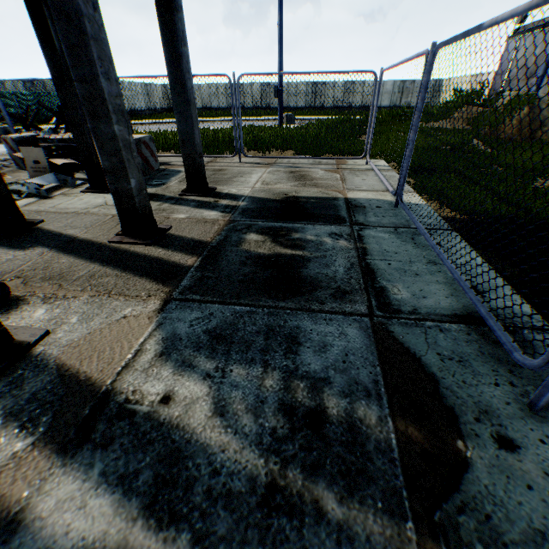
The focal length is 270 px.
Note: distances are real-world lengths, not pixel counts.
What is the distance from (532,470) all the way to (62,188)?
314 inches

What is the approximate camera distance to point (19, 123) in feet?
82.6

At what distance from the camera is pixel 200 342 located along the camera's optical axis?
7.13ft

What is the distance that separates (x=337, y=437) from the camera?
1.55 meters

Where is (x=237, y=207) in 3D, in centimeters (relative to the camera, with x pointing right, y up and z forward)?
(-67, 120, 489)

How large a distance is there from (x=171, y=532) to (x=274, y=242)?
2956 millimetres

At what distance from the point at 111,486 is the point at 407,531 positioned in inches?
55.6

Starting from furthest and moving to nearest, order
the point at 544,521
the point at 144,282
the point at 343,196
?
the point at 343,196 → the point at 144,282 → the point at 544,521

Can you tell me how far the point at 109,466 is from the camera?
1.45 metres

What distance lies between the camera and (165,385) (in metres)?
1.85

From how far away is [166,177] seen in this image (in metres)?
6.78

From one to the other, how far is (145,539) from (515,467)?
183 centimetres

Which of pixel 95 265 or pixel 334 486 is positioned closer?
pixel 334 486

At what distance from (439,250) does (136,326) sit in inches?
125

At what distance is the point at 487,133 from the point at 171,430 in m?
15.4

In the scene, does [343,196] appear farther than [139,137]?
No

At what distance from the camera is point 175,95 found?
15.3ft

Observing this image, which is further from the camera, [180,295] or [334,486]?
[180,295]

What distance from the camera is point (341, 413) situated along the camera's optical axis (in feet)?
5.49

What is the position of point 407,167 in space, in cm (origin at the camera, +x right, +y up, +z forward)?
(210, 168, 433)

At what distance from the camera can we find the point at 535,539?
3.90 feet

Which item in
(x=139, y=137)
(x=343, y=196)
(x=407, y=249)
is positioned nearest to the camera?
(x=407, y=249)

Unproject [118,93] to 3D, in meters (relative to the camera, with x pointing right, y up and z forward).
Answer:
(-1.73, 2.01, 3.06)
